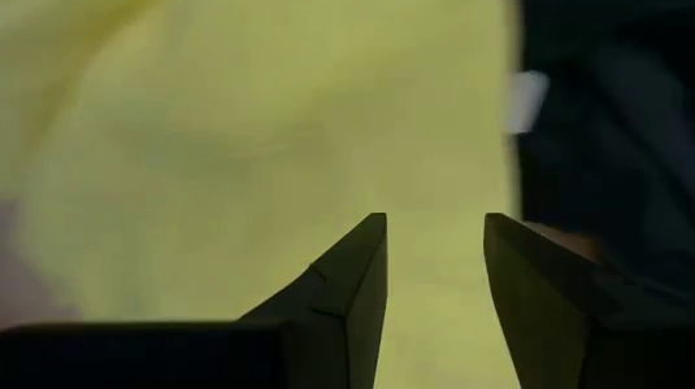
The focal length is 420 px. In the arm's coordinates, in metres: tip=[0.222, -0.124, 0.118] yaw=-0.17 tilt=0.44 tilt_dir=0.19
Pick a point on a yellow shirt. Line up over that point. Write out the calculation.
Yellow shirt: pixel (238, 117)
Going straight down, the gripper lands at: (325, 153)
Offset right in the image: about -0.041 m
Offset up in the image: about 0.020 m
Image right, in the arm's axes = (cos(yaw), sin(yaw)) = (cos(-0.17), sin(-0.17)) = (0.986, -0.169)
Image up, in the arm's axes = (-sin(yaw), cos(yaw)) = (0.169, 0.986)
Move = offset right * image right + offset up * image up = -0.041 * (0.986, -0.169) + 0.020 * (0.169, 0.986) = (-0.037, 0.027) m
Target = tip + move = (0.222, -0.124) + (-0.037, 0.027) = (0.185, -0.097) m
Length of the move = sqrt((-0.037)^2 + 0.027^2) = 0.046 m
Lined up before the move (within 0.02 m)? 0.046 >= 0.02, so no
